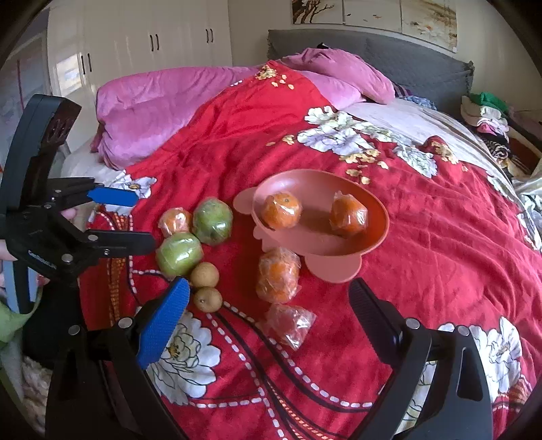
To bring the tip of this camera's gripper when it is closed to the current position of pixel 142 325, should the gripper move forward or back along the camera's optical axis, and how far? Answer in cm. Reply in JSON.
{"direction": "back", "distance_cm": 6.3}

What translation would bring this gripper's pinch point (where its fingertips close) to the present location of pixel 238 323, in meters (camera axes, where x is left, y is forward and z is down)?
(0.026, 0.028, 0.047)

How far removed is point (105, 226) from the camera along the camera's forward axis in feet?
0.797

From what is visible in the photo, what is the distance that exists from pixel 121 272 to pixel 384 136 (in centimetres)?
57.1

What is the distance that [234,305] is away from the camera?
17.1cm

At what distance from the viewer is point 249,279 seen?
0.187 metres

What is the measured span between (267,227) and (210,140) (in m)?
0.289

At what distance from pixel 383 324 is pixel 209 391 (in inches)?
5.21

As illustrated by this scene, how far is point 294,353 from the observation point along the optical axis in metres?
0.131

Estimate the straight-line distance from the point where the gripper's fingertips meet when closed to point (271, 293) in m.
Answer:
0.028

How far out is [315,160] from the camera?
1.060 feet

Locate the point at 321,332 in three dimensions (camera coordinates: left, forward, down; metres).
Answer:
(-0.041, 0.140, 0.084)

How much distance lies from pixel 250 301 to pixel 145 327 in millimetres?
115

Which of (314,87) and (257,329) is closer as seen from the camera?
(257,329)

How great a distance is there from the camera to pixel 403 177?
0.272 meters

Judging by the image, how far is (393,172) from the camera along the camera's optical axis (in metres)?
0.281

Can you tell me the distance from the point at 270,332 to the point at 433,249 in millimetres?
194

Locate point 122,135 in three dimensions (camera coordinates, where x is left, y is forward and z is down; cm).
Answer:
(32.1, 34.6, -19.4)

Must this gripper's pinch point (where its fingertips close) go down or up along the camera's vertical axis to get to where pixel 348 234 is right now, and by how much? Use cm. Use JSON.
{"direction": "up", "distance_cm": 2.5}

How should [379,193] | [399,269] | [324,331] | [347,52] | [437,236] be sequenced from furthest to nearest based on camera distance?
1. [347,52]
2. [379,193]
3. [437,236]
4. [399,269]
5. [324,331]

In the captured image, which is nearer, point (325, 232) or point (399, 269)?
point (399, 269)

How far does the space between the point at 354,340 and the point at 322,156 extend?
288 mm

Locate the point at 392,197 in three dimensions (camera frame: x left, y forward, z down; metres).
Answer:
(-0.168, 0.244, -0.034)

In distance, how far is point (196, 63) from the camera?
6.156 feet

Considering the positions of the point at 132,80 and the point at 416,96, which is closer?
the point at 132,80

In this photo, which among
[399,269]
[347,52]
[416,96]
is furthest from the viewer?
[416,96]

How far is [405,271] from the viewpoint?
0.525 ft
